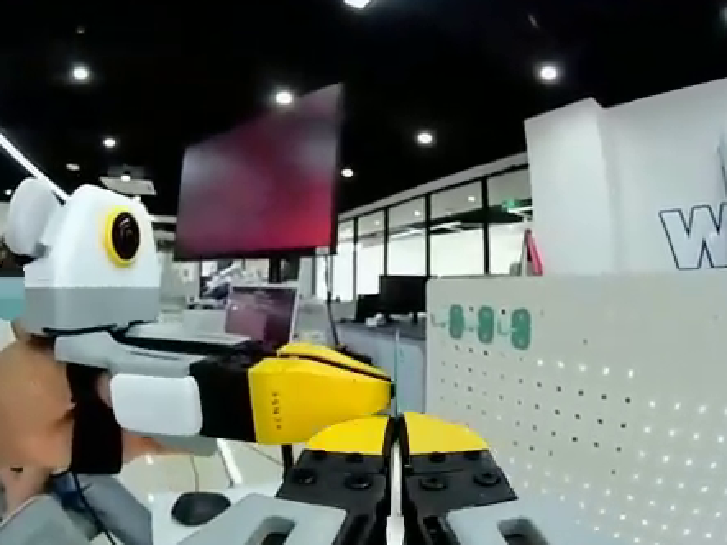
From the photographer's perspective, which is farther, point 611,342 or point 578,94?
point 578,94

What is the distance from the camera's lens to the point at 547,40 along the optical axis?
2025mm

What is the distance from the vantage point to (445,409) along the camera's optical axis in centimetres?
44.5

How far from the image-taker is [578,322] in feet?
0.926

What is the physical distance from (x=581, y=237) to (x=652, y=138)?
1.013 m

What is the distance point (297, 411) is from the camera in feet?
0.344

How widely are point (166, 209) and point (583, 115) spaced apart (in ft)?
21.720

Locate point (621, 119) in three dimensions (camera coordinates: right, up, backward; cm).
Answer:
(204.5, 122.1, -201.2)

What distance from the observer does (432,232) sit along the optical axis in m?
4.814

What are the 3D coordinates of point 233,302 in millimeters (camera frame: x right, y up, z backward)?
(-380, -91, -967)

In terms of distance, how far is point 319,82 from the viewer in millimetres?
2841

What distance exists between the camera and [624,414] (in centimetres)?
22.8

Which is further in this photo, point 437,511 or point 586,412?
point 586,412

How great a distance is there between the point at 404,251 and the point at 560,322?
16.514 ft

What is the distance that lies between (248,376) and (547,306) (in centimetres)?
30.6

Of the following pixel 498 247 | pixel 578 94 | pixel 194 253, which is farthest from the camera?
pixel 498 247

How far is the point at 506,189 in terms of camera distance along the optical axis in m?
3.701

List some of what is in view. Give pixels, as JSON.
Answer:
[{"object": "plate", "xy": [686, 422]}]
